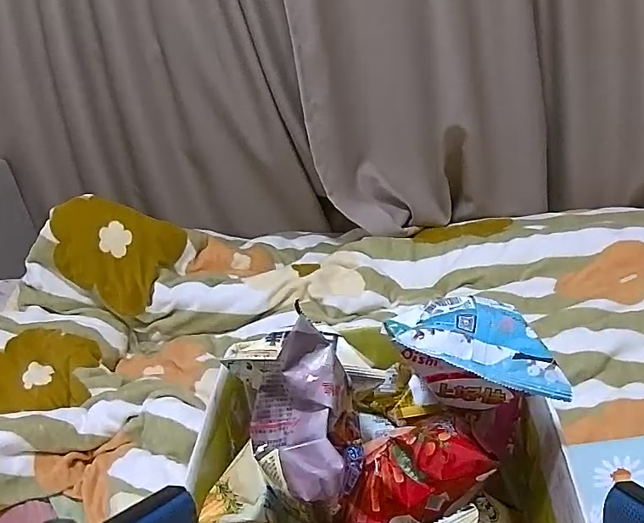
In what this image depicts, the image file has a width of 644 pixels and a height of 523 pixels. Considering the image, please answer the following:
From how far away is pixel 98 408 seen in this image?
0.950 meters

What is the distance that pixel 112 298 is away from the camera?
1270mm

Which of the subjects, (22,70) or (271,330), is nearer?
(271,330)

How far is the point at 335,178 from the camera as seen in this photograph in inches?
58.13

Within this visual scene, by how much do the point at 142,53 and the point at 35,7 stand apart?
1.121 ft

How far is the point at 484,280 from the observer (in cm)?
121.9

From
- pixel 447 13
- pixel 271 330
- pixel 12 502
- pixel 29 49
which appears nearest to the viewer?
pixel 12 502

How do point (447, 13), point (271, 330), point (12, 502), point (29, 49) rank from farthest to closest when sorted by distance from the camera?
point (29, 49)
point (447, 13)
point (271, 330)
point (12, 502)

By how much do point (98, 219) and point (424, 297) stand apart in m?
0.704

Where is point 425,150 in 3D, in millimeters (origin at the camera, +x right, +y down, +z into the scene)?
(242, -269, 1490)

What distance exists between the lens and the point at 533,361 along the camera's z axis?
13.80 inches

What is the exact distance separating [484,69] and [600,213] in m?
0.447

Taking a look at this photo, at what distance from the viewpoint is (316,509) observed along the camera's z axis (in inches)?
12.89

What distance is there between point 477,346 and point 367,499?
0.110 metres

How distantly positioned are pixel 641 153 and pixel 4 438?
1.517 meters

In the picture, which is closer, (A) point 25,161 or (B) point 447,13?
(B) point 447,13

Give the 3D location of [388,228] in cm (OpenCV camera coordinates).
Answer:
(15.2, -7.7, 146.2)

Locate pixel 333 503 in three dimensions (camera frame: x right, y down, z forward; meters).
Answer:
(0.005, 0.133, 0.331)

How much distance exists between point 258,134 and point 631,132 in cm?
93.6

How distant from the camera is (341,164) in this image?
1.486 m

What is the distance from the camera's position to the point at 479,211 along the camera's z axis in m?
1.547

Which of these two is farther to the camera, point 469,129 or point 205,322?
point 469,129

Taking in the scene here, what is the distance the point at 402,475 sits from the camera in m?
0.346
